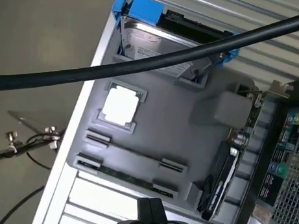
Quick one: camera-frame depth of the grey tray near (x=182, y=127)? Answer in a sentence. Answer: The z-distance from the camera to the grey tray near (x=182, y=127) is 0.367 meters.
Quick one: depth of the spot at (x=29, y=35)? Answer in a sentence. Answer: The z-distance from the camera to the spot at (x=29, y=35) is 1.204 meters.
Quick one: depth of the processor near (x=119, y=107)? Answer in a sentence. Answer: The z-distance from the camera to the processor near (x=119, y=107) is 0.347 meters.
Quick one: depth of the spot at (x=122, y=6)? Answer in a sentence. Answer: The z-distance from the camera to the spot at (x=122, y=6) is 0.208 meters.
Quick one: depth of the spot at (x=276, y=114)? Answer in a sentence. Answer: The z-distance from the camera to the spot at (x=276, y=114) is 0.368 meters.
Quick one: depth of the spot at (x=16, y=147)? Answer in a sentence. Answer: The z-distance from the camera to the spot at (x=16, y=147) is 0.536 meters.
